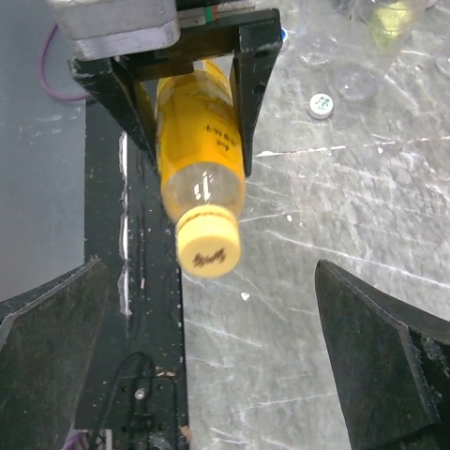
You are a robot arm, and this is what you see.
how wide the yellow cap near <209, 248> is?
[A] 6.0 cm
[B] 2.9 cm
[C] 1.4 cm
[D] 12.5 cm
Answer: [B]
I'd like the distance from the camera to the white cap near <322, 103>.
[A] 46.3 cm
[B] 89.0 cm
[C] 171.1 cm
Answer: [A]
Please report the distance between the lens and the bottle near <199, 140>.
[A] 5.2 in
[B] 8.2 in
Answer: [B]
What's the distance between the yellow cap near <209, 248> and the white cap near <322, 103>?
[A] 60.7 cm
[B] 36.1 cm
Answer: [B]
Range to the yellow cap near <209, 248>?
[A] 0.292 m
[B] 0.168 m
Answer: [B]
